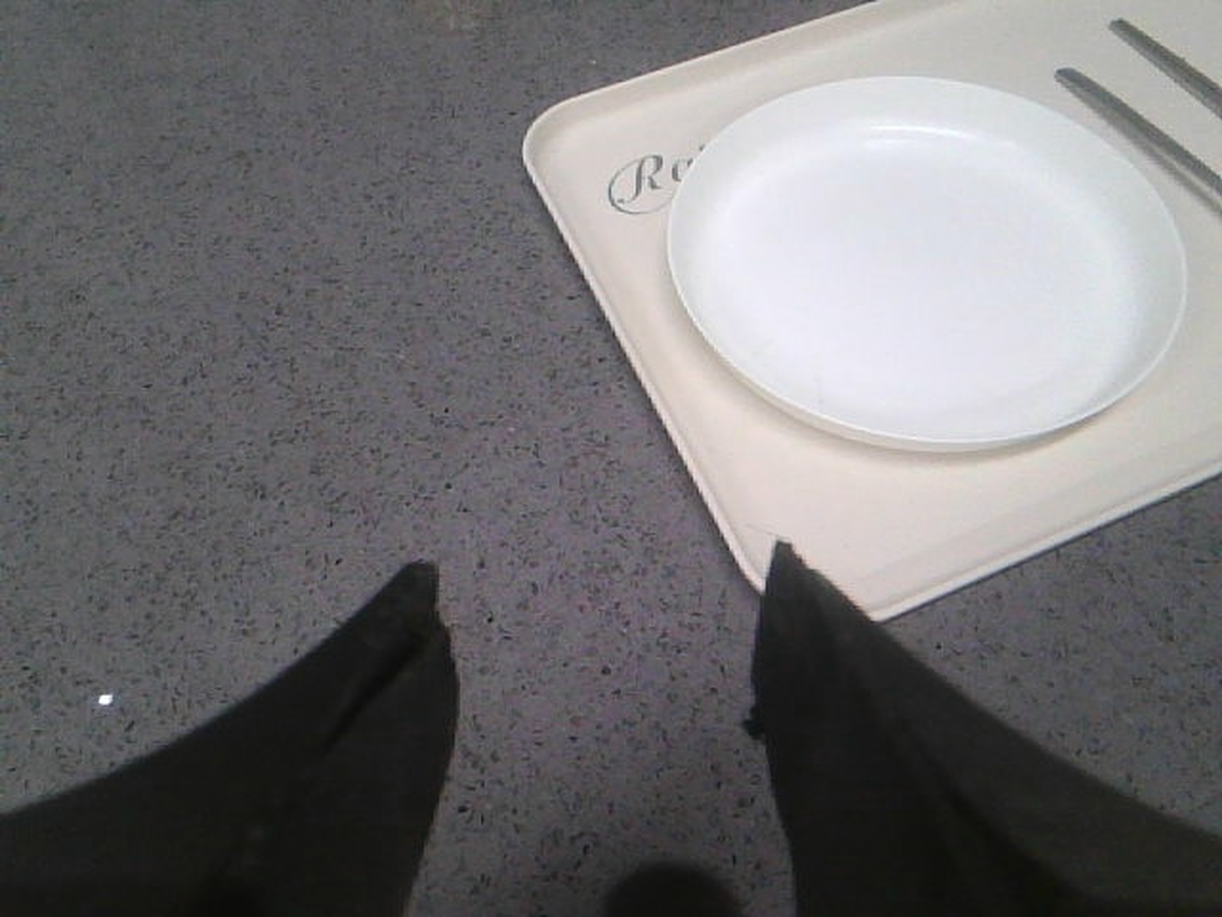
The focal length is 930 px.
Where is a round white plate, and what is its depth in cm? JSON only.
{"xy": [923, 258], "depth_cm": 36.2}
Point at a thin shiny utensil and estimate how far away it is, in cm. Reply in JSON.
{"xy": [1159, 56], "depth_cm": 42.2}
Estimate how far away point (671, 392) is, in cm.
33.7
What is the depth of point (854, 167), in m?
0.392
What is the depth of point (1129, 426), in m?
0.317
